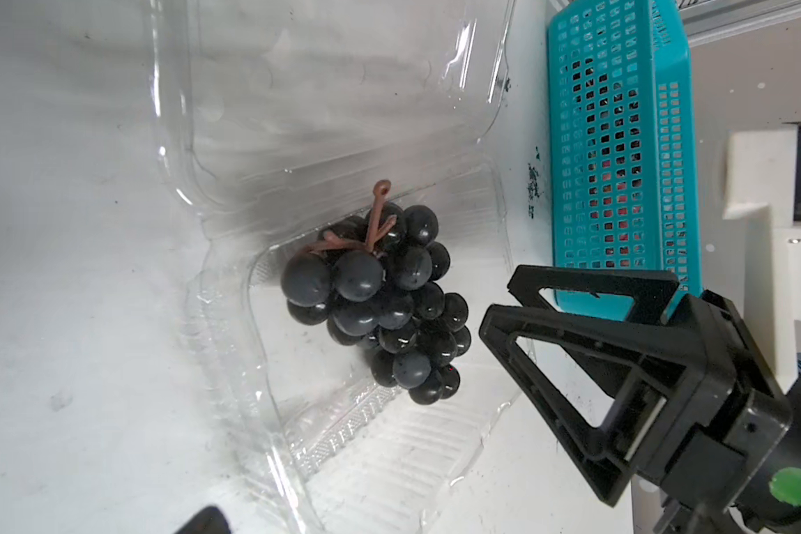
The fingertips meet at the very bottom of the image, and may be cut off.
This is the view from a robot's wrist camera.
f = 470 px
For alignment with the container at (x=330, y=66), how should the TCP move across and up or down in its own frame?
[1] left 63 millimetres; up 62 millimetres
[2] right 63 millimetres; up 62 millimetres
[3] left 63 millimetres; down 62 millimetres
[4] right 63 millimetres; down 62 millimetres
1
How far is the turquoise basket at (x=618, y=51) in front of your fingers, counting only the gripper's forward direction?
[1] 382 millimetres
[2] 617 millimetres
1
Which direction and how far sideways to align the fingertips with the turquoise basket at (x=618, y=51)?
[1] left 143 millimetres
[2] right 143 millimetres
2
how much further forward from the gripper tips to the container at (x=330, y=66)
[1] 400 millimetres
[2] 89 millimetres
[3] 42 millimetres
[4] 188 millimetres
4
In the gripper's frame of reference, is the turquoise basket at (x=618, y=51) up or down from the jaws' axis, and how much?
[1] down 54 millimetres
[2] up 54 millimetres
2
